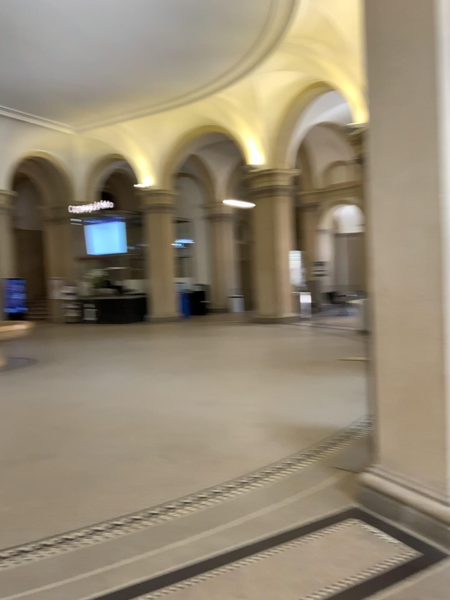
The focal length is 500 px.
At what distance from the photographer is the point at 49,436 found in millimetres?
4895

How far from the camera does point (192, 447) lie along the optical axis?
4438mm

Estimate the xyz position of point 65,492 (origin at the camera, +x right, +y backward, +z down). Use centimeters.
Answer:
(-116, -363, 141)

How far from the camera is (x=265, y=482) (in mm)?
3619

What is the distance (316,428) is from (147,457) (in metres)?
1.61

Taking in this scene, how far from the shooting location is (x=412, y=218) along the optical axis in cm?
285

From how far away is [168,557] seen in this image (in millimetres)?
2721

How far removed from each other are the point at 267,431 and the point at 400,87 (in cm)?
319

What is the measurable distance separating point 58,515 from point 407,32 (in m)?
3.62

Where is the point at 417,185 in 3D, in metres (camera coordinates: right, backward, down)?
(1.07, -2.81, -0.63)

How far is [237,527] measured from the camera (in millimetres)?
3002

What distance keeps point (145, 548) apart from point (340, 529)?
3.70 feet

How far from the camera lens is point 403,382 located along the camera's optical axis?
9.78ft

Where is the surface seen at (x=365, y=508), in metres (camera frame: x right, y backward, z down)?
(0.88, -3.15, 1.32)

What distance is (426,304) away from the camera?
2.80 m

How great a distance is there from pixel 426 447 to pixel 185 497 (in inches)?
64.4

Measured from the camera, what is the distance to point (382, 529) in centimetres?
290
